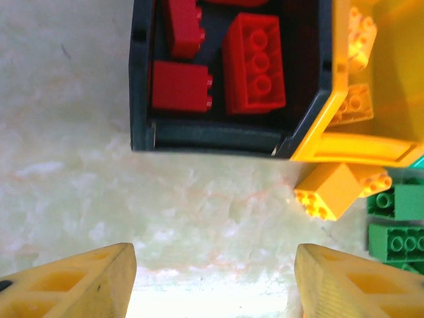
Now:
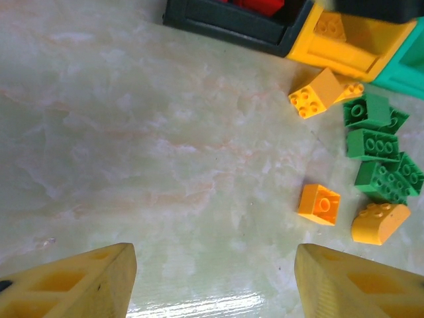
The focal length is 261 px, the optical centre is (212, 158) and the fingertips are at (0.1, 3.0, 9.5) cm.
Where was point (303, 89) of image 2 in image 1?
[309, 192]
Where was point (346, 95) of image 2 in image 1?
[367, 193]
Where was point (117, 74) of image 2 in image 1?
[89, 202]
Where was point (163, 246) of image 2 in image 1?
out of view
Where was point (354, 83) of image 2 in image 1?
[378, 176]
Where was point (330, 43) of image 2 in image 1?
[345, 141]
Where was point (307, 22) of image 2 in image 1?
[312, 131]
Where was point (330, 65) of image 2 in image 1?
[346, 160]
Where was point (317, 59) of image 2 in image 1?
[329, 158]
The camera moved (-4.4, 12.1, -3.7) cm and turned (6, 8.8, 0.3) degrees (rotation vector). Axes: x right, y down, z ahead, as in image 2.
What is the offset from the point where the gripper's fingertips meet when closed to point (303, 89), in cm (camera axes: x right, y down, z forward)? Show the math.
Same point in image 1: (309, 192)
Lens distortion: small
Corrected for the turn = (309, 192) rotated by (-6, -8.8, -0.3) degrees = (267, 218)
Disparity in y = 218 - 89 = 129 px
Pixels from centre = 218 - 158 = 60 px
Depth = (focal length × move down - pixels from centre × move ahead) / disparity = (261 × 12.1 - 60 × (-3.7)) / 129 = (3158.1 - (-222)) / 129 = 3380.1 / 129 = 26.2 cm
Right of the camera = (x - centre x) × depth / focal length = (303 - 212) × 26.2 / 261 = 9.1 cm
Down from the camera = (y - centre y) × depth / focal length = (89 - 158) × 26.2 / 261 = -6.9 cm
From the fingertips = (right, down, depth) - fingertips = (9.1, -6.9, 26.2) - (0.1, 3.0, 9.5) = (9.0, -9.9, 16.7) cm
Is that point where the fingertips would close? no
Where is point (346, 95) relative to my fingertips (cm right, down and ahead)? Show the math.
Same point in image 1: (367, 193)
Lens distortion: small
Corrected for the turn = (367, 193) rotated by (-6, -8.8, -0.3) degrees = (319, 217)
Disparity in y = 217 - 95 = 122 px
Pixels from centre = 217 - 158 = 59 px
Depth = (focal length × move down - pixels from centre × move ahead) / disparity = (261 × 12.1 - 59 × (-3.7)) / 122 = (3158.1 - (-218.3)) / 122 = 3376.4 / 122 = 27.7 cm
Right of the camera ≈ 14.4 cm
Down from the camera ≈ -6.8 cm
From the fingertips = (right, down, depth) - fingertips = (14.4, -6.8, 27.7) - (0.1, 3.0, 9.5) = (14.3, -9.8, 18.2) cm
Is that point where the fingertips would close? no
